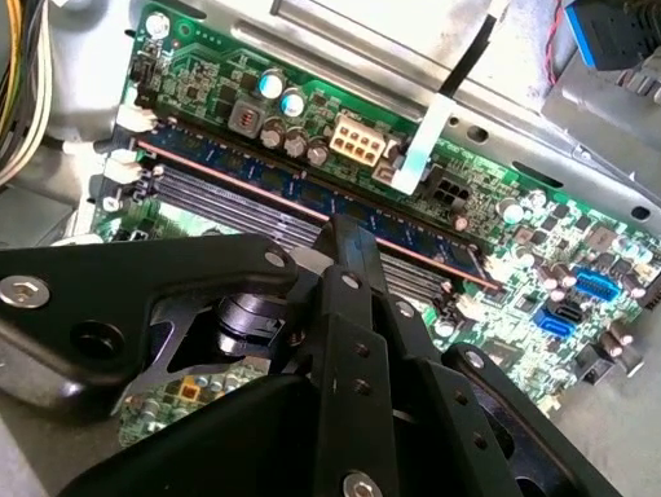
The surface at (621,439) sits twenty-three centimetres from the camera.
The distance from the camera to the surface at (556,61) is twenty centimetres.
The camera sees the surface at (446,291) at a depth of twenty-two centimetres.
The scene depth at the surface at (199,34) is eighteen centimetres.
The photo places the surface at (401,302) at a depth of thirteen centimetres.
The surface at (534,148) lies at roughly twenty-one centimetres from the camera.
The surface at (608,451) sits twenty-three centimetres from the camera.
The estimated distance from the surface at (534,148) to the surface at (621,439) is fourteen centimetres.
